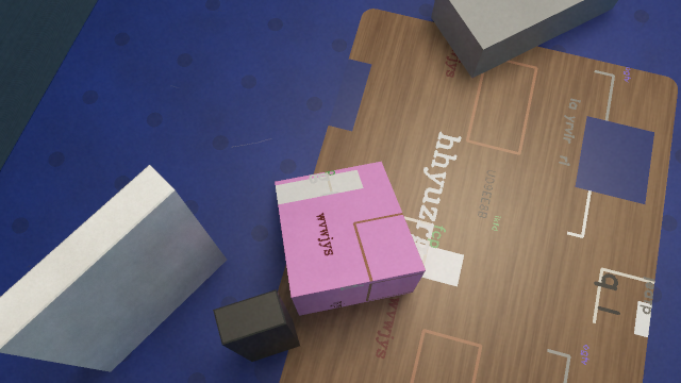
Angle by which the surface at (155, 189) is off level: 0 deg
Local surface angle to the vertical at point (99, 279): 0 deg
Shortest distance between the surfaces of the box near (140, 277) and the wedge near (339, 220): 0.04m
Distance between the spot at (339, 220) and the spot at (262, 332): 0.12m
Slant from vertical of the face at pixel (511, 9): 90 deg
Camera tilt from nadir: 19 deg
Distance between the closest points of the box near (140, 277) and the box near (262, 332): 0.05m
